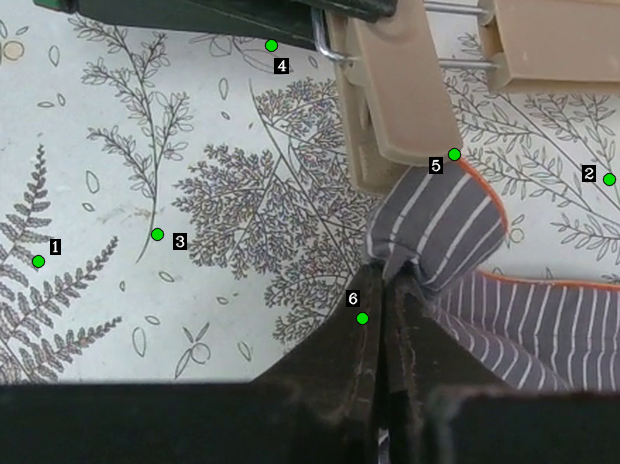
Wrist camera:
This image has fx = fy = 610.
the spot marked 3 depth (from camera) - 23.0 cm
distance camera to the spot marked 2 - 25.0 cm
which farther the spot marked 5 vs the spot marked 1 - the spot marked 1
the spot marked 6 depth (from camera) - 10.7 cm
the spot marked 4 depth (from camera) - 24.9 cm
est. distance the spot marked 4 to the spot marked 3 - 8.8 cm
